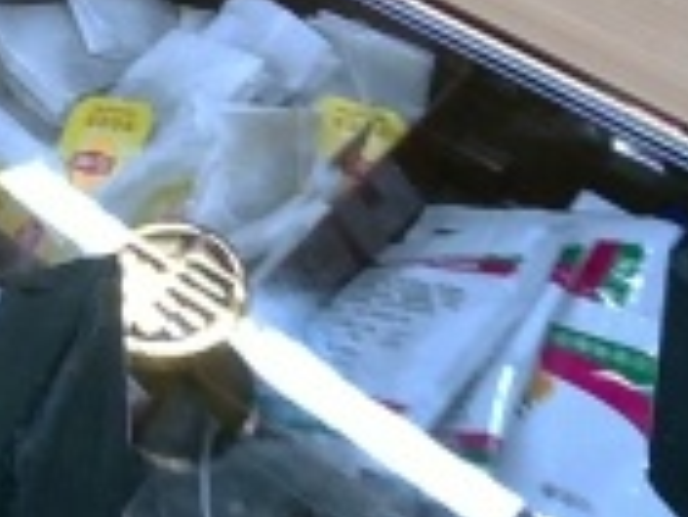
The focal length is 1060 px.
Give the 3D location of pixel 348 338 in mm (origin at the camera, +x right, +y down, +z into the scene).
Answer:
(1, 20, 268)

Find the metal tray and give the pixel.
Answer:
(636, 109)

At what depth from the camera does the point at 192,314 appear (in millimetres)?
208

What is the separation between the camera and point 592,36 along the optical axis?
0.382m

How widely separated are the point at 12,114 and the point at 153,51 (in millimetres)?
44

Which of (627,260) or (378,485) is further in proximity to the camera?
(627,260)

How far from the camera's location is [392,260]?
11.62 inches

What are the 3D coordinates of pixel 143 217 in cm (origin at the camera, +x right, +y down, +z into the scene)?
(-5.0, -1.0, 26.3)

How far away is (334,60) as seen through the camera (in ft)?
0.995

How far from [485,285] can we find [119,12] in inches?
5.48

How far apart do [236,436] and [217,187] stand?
0.243 feet

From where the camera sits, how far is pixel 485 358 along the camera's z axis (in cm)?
24.5

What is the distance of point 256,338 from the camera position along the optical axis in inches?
10.09

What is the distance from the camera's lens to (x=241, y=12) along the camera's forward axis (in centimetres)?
31.3

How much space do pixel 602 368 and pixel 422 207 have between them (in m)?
0.091

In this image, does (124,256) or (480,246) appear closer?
(124,256)

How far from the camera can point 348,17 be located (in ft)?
1.014

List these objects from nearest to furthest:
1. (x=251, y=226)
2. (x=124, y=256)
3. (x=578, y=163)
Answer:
(x=124, y=256) → (x=251, y=226) → (x=578, y=163)
